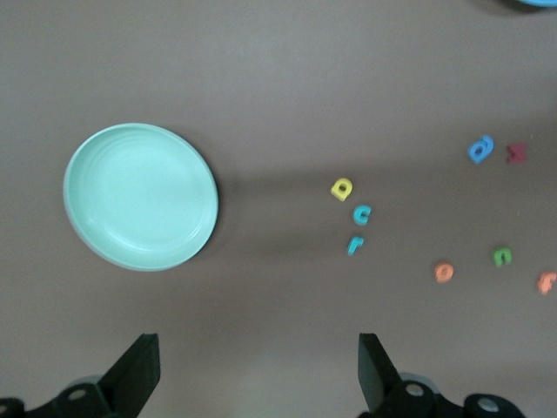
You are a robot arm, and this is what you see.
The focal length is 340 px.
Between pixel (523,356) and pixel (86,119), the object deeper in the scene is pixel (523,356).
Pixel (172,70) appears at a camera distance of 418 mm.
The z-distance from the camera to pixel (448,214) is 481 mm.
